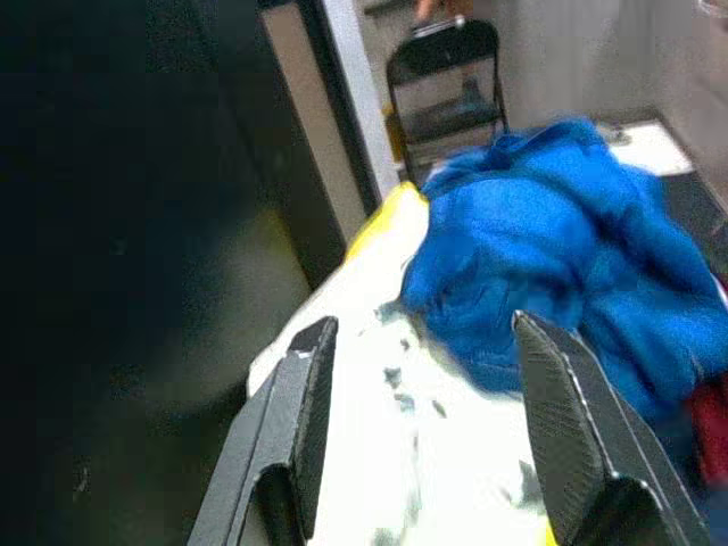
Depth reading at pixel (658, 336)? (in centimetres) Round it.
25 centimeters
Report the point-to-point distance between pixel (658, 336) and pixel (447, 338). (in centimetres) Round it.
12 centimeters
Kindly provide the distance between pixel (463, 272) and pixel (207, 350). (in centimetres) Round it.
16 centimeters
From where this photo was taken, how far away is pixel (207, 350)? (in centimetres) Round it.
27 centimeters
depth of pixel (596, 181)
(in centimetres) Round it.
29 centimeters
I'm wondering how far pixel (204, 27) is from pixel (411, 507). (in centimetres) Round it.
33 centimeters
